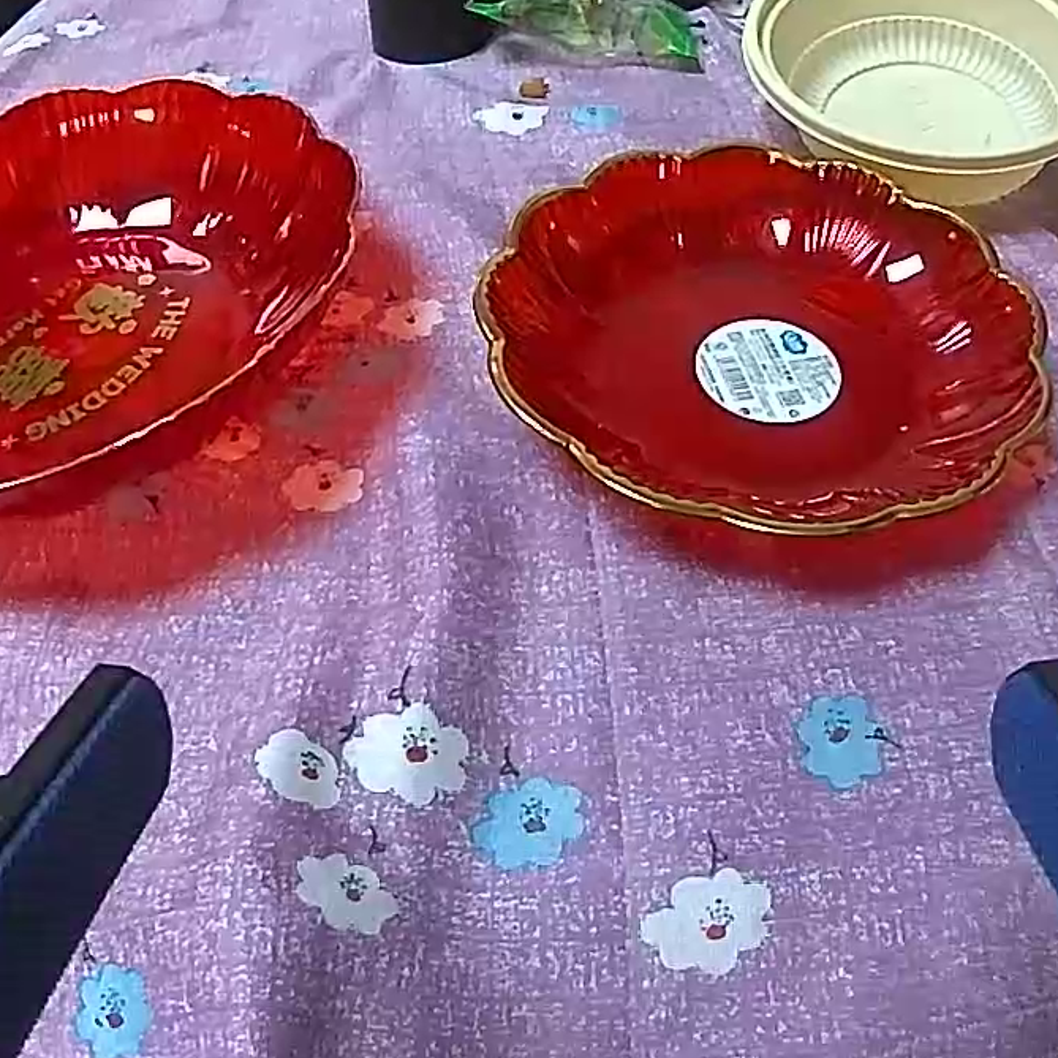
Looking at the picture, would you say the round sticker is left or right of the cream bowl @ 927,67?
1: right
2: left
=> 2
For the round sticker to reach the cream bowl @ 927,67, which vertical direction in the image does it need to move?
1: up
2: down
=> 1
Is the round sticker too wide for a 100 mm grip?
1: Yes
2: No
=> 2
